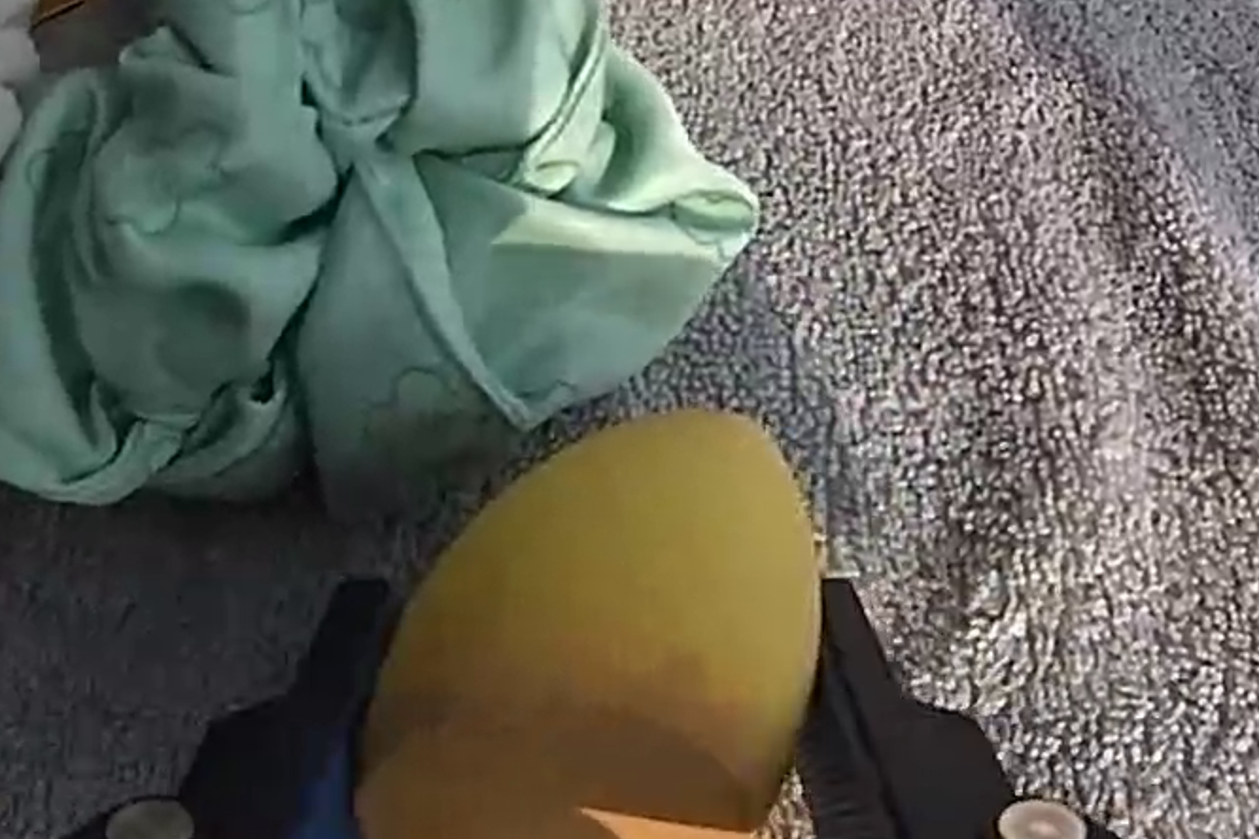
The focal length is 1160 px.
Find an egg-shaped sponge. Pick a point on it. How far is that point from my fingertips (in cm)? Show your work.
Where the fingertips would meet: at (597, 636), depth ≈ 12.9 cm
Egg-shaped sponge: at (594, 667), depth ≈ 9.2 cm
Ahead = object depth - fingertip depth = 9.2 - 12.9 = -3.7 cm
Right of the fingertips ≈ -0.1 cm
Down from the fingertips ≈ -0.8 cm
Straight-line distance = sqrt(ahead^2 + right^2 + down^2) = sqrt((-3.7)^2 + (-0.1)^2 + (-0.8)^2) = 3.8 cm
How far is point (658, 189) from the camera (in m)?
0.13
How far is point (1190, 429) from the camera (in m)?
0.14
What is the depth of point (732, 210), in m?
0.14
